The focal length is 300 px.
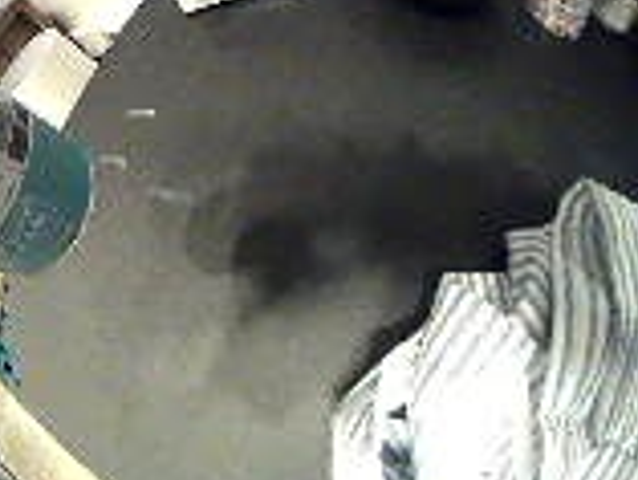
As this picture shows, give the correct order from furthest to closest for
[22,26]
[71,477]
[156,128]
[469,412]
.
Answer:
1. [71,477]
2. [22,26]
3. [156,128]
4. [469,412]

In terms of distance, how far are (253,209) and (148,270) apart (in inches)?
4.36

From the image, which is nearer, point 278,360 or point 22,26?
point 278,360

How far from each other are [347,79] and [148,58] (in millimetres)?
265

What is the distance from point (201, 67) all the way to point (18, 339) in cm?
39.7

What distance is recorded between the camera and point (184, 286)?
0.235 meters

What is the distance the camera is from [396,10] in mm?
310

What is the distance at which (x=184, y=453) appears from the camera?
194 millimetres

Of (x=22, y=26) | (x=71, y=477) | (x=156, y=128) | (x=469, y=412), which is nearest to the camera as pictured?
(x=469, y=412)

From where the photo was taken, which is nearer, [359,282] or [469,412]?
[469,412]

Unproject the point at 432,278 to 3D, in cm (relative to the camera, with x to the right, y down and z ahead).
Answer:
(8.3, 2.6, 22.3)

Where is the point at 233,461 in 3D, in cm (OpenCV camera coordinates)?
(-5.5, 16.8, 19.1)

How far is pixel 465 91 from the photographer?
269 mm

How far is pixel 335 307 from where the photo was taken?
222 millimetres

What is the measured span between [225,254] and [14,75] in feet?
3.285

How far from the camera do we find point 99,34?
76.8cm

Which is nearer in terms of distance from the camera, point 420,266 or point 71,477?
point 420,266

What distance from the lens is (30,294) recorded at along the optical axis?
247 millimetres

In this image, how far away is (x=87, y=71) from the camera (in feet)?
2.074

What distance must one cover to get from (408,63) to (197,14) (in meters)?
0.291

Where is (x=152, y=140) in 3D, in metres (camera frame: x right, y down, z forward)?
(-0.170, -0.111, 0.285)

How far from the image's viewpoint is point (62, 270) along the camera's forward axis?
0.826ft

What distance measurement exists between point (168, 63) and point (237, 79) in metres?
0.114
